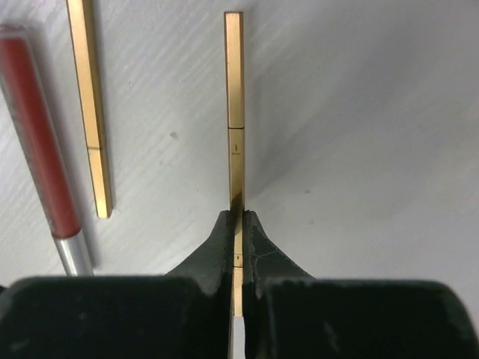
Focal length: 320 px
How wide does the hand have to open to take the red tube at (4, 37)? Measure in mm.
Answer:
13 mm.
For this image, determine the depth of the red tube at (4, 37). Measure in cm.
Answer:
10.7 cm.
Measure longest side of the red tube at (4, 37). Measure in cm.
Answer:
9.2 cm.
